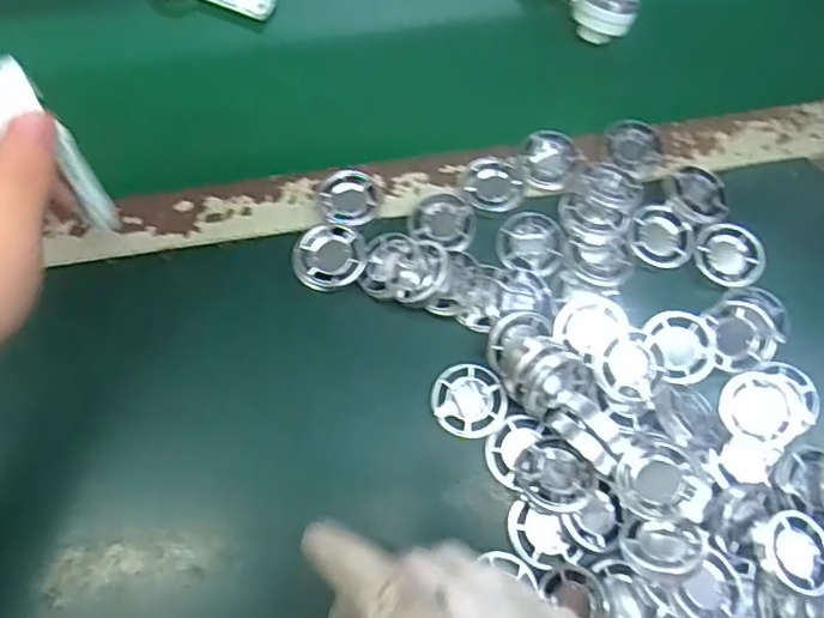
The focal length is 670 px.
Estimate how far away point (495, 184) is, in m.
0.409
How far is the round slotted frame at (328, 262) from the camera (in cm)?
39.5
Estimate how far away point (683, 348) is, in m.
0.361
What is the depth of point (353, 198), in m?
0.406
